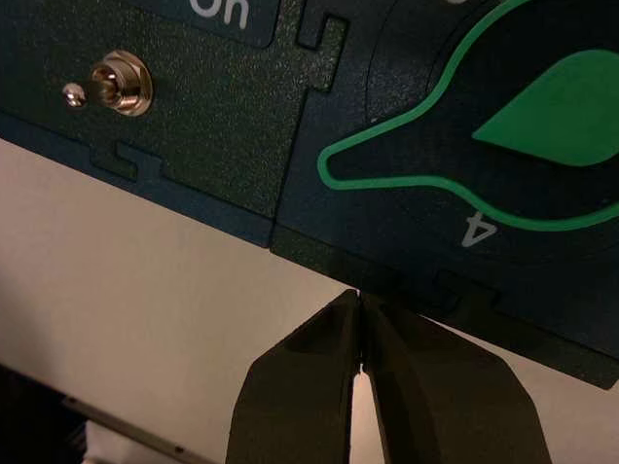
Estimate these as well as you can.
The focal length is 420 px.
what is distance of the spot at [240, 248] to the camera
23.8 cm

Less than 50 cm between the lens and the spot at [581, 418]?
yep

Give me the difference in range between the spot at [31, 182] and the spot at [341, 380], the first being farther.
19.6 cm

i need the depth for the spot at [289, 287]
23.7 cm

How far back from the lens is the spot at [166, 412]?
31.8 cm

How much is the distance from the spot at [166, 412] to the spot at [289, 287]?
16.4 cm

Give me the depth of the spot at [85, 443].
51.1 cm

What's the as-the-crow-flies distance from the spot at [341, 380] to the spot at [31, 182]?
27.4 cm

